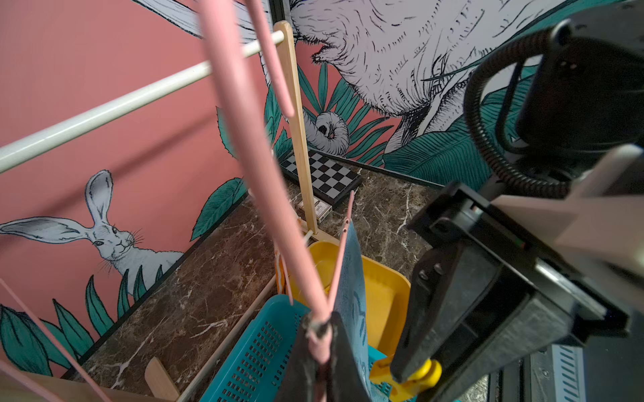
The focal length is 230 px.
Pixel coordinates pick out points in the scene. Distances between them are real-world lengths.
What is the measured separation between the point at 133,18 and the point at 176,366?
0.652 meters

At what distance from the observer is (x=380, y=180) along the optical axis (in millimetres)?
750

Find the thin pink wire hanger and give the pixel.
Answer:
(259, 139)

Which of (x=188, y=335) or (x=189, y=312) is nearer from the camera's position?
(x=188, y=335)

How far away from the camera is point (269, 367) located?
1.419ft

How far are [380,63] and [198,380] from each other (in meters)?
0.821

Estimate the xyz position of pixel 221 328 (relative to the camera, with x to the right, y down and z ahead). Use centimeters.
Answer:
(-20.7, 27.5, 49.4)

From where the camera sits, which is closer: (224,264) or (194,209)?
(224,264)

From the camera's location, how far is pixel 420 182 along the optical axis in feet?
2.434

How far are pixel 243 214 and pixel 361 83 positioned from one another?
0.537 meters

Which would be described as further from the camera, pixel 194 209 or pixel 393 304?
pixel 194 209

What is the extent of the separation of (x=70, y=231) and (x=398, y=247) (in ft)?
2.309

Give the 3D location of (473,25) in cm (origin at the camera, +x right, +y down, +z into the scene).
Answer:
(34.2, -34.6, 48.9)

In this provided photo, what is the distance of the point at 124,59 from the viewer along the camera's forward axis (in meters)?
0.443

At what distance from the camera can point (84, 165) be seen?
42.9cm

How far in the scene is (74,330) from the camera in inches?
18.90

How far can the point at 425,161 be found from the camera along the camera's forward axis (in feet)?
2.437

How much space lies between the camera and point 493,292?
0.126 m
